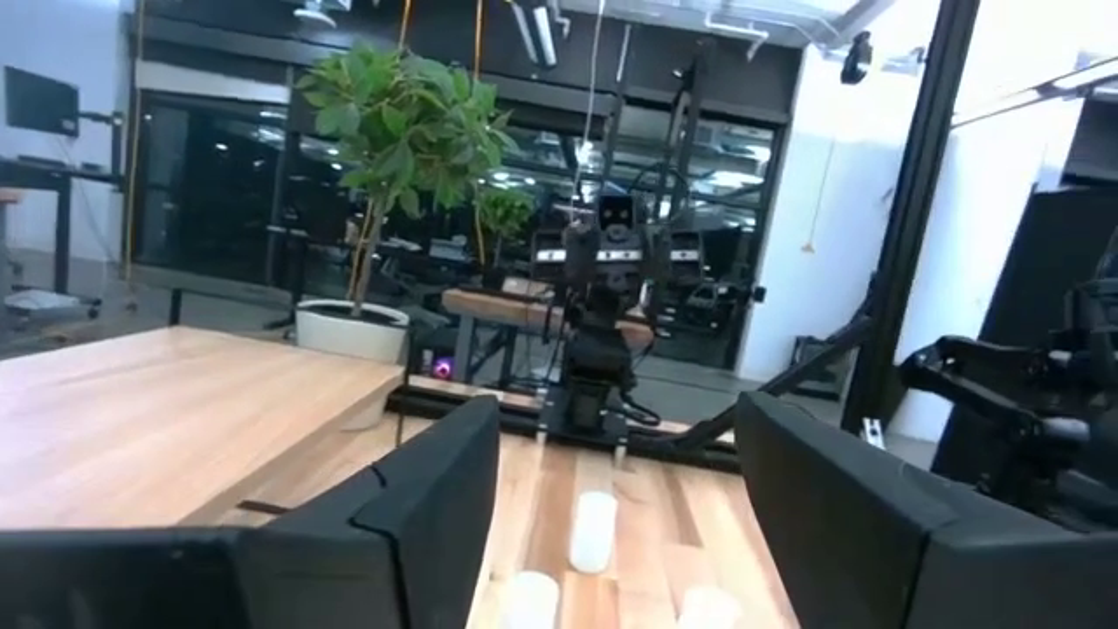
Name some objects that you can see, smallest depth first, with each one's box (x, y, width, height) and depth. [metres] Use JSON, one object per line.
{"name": "wooden workbench", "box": [0, 328, 402, 201], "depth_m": 0.275}
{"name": "white cylinder", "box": [569, 491, 49, 84], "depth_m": 0.492}
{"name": "wooden workbench", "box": [246, 416, 551, 213], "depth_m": 0.581}
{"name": "white plant pot", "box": [295, 299, 114, 64], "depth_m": 0.608}
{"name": "green potted tree", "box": [297, 45, 217, 317], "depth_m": 0.638}
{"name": "wooden workbench", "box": [442, 288, 211, 96], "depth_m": 2.069}
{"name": "green potted tree", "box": [473, 185, 62, 103], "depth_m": 2.498}
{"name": "black computer monitor", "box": [3, 66, 76, 70], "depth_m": 3.309}

